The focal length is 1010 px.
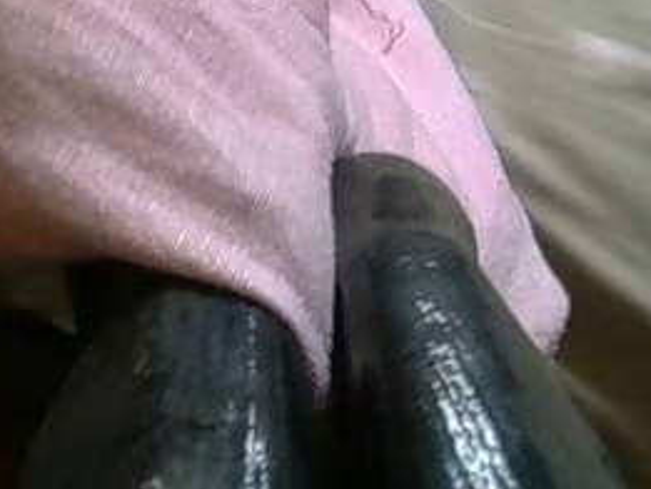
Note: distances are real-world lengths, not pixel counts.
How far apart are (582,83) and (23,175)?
28.3 centimetres

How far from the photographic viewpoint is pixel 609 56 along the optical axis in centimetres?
32.8

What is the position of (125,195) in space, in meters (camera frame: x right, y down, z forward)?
(-0.013, -0.003, 0.064)

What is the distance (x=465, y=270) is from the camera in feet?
0.220

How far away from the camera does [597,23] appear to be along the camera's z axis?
0.332 metres

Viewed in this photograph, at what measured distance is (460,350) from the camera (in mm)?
62

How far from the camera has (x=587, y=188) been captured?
0.316 m

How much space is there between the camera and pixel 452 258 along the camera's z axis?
0.067 m

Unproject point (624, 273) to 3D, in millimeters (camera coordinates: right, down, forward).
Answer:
(90, 8, 312)

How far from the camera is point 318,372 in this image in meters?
0.064

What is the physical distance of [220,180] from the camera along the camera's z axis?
0.212ft

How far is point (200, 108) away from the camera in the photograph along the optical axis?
0.221 ft

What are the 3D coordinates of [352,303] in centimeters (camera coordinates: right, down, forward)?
(0.2, 0.4, 6.6)
